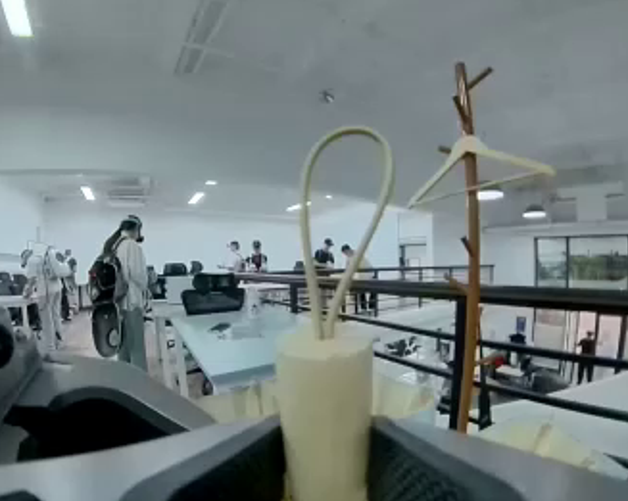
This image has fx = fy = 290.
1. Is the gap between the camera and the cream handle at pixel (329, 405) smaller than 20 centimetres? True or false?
True.
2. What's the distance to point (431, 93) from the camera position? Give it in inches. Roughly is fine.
About 133 inches from the camera.
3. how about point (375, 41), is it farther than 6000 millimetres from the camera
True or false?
False.
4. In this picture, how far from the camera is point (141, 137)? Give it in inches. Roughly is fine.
Estimated at 112 inches.
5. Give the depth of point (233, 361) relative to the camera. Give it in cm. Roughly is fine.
About 106 centimetres.
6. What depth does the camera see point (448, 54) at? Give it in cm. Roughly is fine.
271 centimetres.
